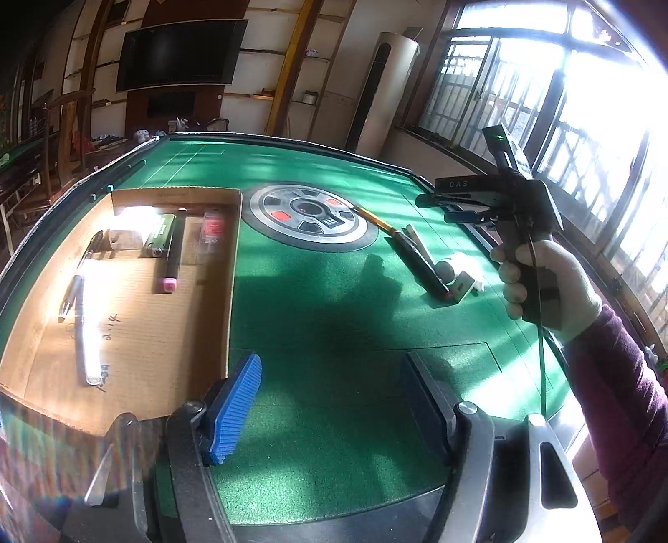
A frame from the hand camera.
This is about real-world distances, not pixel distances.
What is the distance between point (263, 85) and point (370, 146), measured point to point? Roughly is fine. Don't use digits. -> one hundred eighteen centimetres
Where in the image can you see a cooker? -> not in the image
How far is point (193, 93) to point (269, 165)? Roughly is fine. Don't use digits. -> two hundred nineteen centimetres
